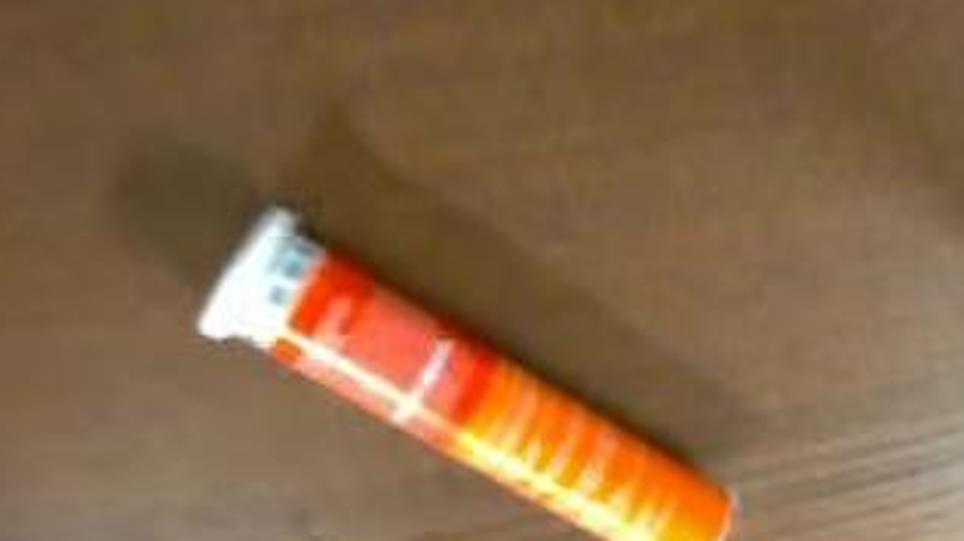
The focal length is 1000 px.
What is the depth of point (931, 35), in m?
0.25
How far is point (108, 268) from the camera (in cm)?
25.4
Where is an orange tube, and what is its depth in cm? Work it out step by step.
Pixel: (296, 302)
Edges: (231, 265), (729, 525)
Size in the image = √((729 − 231)² + (525 − 265)²) = 562 px
Physical size ≈ 13.9 cm
Distance = focal length × physical size / size in the image = 1000 × 13.9 / 562 = 24.7 cm
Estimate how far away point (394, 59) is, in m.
0.24
